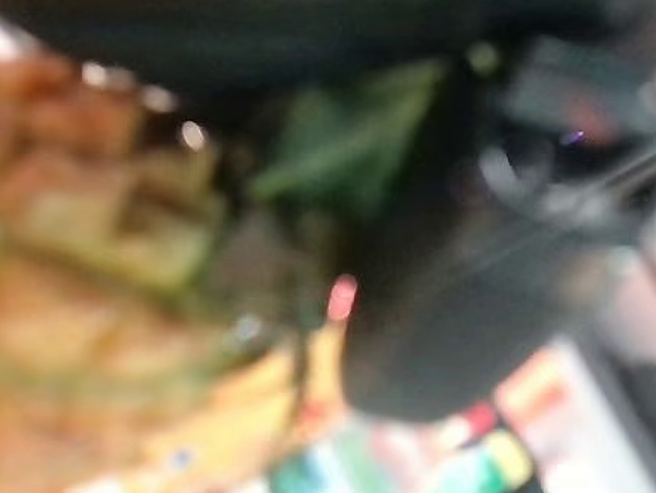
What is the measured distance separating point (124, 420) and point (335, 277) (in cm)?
5.4

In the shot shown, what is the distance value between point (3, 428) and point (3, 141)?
0.052 metres

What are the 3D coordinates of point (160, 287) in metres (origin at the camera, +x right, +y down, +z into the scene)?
(-0.032, 0.008, 0.087)

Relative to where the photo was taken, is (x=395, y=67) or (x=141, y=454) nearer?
(x=395, y=67)

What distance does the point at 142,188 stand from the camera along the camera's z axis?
0.278 ft

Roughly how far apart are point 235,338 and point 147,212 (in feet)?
0.101

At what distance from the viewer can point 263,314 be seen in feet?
0.304

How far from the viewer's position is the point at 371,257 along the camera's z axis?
73 millimetres

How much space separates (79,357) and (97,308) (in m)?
0.010

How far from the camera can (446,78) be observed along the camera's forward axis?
0.198 feet

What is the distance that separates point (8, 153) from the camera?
0.082 metres

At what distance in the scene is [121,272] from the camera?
0.085 m

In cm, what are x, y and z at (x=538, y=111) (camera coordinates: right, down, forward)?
(2.4, -1.6, 5.2)

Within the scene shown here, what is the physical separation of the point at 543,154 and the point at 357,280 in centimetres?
3.6

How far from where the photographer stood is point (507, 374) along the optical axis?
0.070 m

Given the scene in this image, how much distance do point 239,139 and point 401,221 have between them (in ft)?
0.117

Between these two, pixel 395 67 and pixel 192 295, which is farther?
pixel 192 295

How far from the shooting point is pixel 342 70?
0.063 meters

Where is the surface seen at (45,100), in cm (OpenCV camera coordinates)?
(-5.4, -2.8, 8.7)

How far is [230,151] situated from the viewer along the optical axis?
86 millimetres
